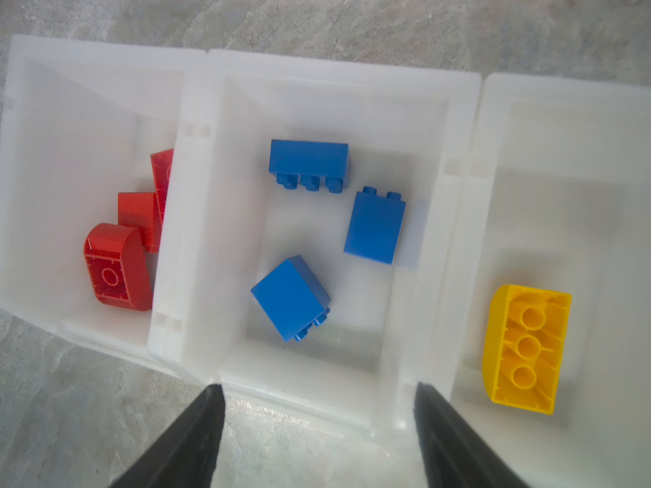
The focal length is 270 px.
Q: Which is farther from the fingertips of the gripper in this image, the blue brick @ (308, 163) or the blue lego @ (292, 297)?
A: The blue brick.
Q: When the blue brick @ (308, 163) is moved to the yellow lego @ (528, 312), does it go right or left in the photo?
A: Right.
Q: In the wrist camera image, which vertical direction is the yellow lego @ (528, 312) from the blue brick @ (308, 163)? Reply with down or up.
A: Down.
